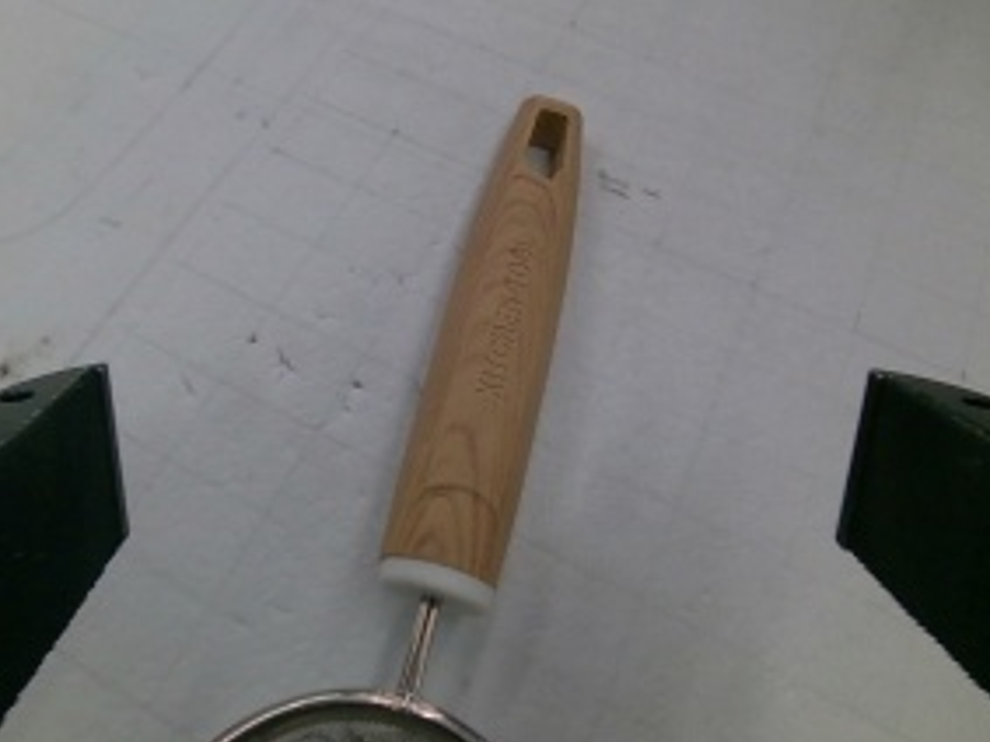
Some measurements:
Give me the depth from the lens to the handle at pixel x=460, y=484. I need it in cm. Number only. 13.4
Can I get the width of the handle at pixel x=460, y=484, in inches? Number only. 0.9
